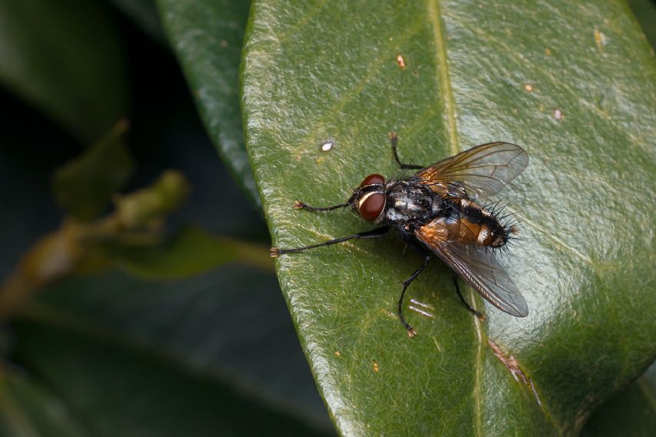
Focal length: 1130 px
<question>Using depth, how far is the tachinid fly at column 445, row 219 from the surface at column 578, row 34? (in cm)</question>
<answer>1.5 cm</answer>
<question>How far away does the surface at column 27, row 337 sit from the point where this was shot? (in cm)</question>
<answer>10.0 cm</answer>
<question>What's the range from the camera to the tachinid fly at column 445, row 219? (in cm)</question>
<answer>7.6 cm</answer>
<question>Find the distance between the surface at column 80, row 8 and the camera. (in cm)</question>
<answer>9.1 cm</answer>
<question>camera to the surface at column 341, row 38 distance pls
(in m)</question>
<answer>0.067 m</answer>
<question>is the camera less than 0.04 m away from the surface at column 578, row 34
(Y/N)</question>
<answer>N</answer>
